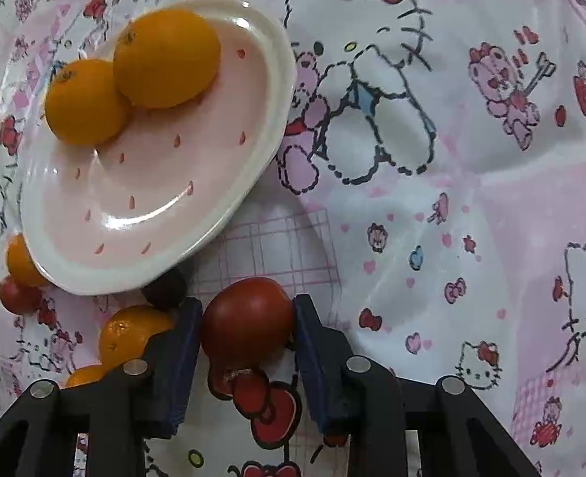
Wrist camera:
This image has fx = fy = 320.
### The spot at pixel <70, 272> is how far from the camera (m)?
It's roughly 0.139 m from the lens.

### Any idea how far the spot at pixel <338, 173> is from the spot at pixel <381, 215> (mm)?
Looks like 25 mm.

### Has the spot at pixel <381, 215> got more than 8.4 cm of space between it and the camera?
yes

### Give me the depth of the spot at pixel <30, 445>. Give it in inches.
Maybe 1.5 in.

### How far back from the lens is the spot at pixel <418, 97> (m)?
About 0.123 m.

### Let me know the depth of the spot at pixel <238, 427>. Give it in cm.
Somewhere near 12.3 cm.

